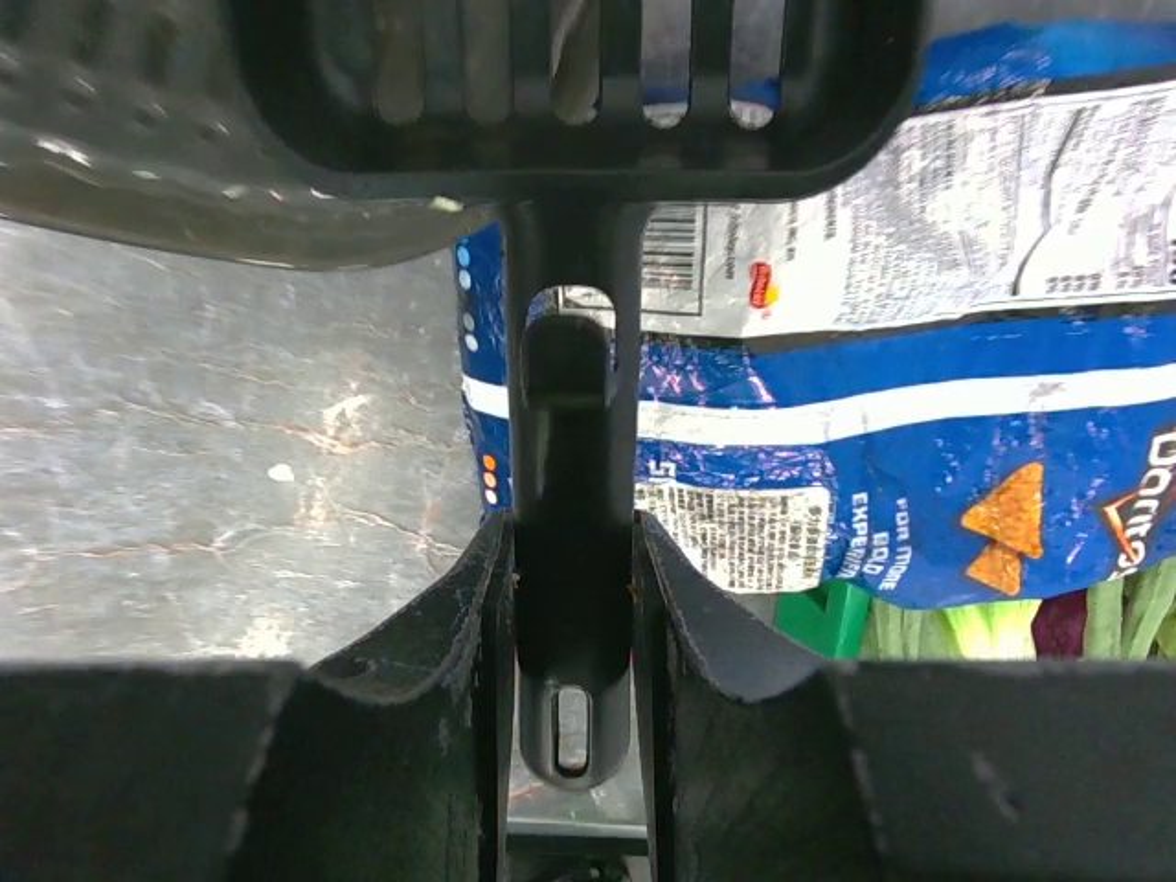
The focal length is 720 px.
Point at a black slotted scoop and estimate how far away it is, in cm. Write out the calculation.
Pixel: (390, 100)
Edge pixels: (573, 114), (573, 787)
Size in the image = 787 - 114 = 673 px
True size ~ 11.8 cm
Distance from the camera = focal length * true size / size in the image = 720 * 11.8 / 673 = 12.6 cm
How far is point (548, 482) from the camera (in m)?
0.13
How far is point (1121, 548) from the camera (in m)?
0.24
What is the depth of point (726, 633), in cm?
8.7
